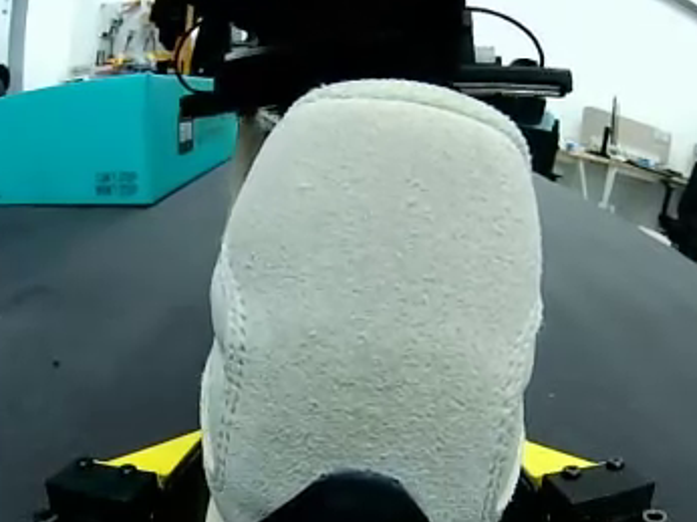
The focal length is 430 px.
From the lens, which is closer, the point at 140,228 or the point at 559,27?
the point at 140,228

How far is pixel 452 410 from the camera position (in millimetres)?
65

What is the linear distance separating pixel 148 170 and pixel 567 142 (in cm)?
312.6

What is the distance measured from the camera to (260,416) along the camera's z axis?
6.7cm

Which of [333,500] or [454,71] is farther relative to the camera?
[454,71]

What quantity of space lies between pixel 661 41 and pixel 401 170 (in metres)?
4.22

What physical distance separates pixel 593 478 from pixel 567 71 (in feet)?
0.39

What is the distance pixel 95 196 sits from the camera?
0.41 meters

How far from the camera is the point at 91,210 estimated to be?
0.40 m

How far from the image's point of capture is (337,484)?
0.204ft

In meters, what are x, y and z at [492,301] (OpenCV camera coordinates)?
(0.024, 0.007, 0.068)

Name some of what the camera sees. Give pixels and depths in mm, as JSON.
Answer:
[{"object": "shoe", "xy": [377, 291], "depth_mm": 68}]

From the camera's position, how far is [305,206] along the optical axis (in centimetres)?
7.1

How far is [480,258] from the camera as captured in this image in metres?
0.07

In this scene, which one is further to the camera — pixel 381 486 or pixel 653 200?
pixel 653 200

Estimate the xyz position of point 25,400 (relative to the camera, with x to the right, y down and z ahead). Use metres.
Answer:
(-0.142, 0.059, 0.139)

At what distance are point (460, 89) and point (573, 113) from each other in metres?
3.49

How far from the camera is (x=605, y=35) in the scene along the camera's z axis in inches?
105.31
